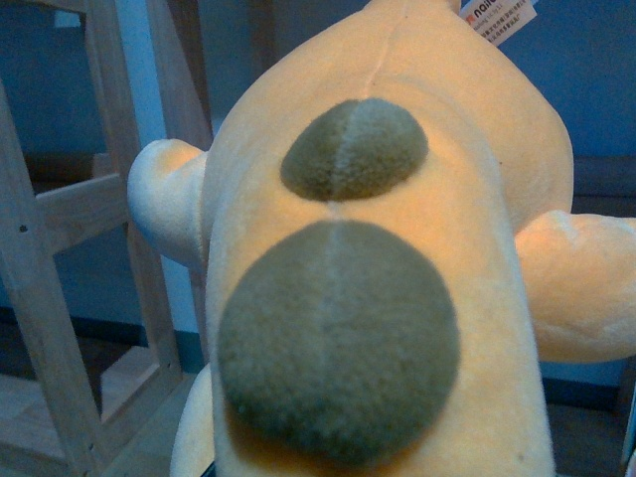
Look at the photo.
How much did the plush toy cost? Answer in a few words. Can't tell from the photo.
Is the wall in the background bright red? No, the wall in the background is blue.
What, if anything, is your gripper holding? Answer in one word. Nothing
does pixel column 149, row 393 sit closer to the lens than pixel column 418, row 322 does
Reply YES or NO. NO
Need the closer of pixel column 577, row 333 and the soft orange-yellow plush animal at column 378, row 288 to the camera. the soft orange-yellow plush animal at column 378, row 288
